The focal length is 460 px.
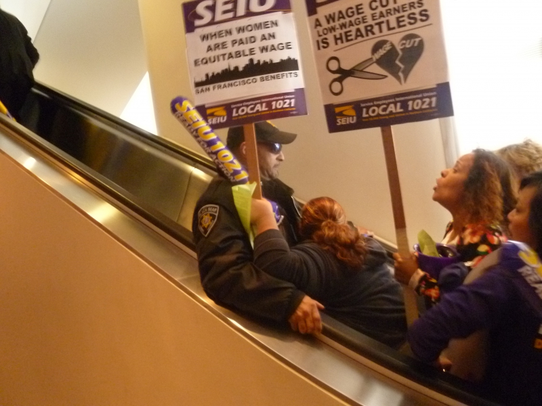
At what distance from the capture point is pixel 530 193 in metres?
1.09

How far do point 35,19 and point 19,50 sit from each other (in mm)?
1922

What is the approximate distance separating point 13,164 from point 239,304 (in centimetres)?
130

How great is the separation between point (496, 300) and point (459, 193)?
566 mm

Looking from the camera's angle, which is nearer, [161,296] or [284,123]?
[161,296]

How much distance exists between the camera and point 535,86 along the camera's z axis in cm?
229

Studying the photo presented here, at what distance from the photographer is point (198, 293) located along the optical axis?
1333mm

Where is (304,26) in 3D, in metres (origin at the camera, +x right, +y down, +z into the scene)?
(0.22, -1.18, 3.04)

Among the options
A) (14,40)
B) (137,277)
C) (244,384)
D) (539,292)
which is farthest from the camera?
(14,40)

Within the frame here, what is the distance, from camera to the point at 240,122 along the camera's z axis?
1307 millimetres

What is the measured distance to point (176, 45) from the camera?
3836 mm

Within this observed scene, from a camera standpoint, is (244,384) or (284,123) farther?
(284,123)

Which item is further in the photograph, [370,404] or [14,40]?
[14,40]

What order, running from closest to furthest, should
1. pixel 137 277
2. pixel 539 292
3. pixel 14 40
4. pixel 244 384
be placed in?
pixel 539 292, pixel 244 384, pixel 137 277, pixel 14 40

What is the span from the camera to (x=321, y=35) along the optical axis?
1281 millimetres

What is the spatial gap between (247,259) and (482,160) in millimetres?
854

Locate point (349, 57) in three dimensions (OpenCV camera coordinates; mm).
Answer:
(213, -396, 1245)

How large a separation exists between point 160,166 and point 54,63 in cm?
291

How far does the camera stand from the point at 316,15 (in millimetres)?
1285

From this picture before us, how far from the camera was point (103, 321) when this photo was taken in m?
1.57

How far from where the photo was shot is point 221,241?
1.22 meters

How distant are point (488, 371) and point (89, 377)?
4.28ft

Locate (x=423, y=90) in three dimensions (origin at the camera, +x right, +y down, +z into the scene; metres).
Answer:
(0.40, -0.29, 1.19)
